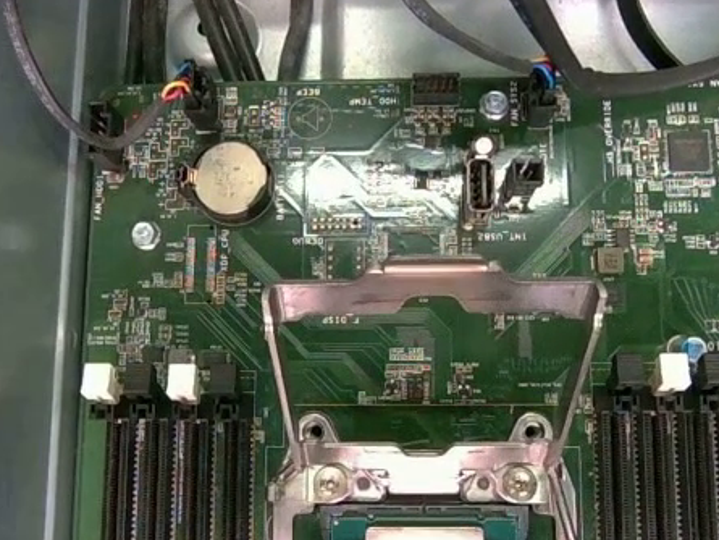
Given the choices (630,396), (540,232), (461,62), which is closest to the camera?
(630,396)

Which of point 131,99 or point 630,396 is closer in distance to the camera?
point 630,396

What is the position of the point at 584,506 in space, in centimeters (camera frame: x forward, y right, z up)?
(15.3, 5.6, -5.9)

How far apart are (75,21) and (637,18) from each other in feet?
0.510

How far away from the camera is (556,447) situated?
6.14 inches

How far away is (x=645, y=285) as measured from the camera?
6.50 inches

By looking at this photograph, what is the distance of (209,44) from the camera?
20.0 centimetres

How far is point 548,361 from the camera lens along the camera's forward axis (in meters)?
0.163

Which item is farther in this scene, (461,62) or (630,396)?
(461,62)

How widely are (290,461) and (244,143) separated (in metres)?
0.084

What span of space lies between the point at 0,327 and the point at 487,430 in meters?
0.117

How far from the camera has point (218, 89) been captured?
184mm

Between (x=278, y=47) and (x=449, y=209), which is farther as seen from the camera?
(x=278, y=47)

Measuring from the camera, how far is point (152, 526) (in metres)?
0.157

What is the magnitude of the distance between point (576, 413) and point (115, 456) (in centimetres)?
11.8

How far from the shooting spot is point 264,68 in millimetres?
202

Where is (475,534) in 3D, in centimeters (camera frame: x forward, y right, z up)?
(14.7, 2.8, -6.3)

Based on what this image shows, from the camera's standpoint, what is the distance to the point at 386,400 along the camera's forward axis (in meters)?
0.163

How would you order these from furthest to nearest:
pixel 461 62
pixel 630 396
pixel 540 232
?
pixel 461 62
pixel 540 232
pixel 630 396

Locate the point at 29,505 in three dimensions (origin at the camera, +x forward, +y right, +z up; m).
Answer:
(0.149, -0.078, -0.056)

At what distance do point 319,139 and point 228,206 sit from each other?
0.031 meters

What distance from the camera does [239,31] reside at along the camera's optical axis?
0.650ft

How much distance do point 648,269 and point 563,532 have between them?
71 millimetres
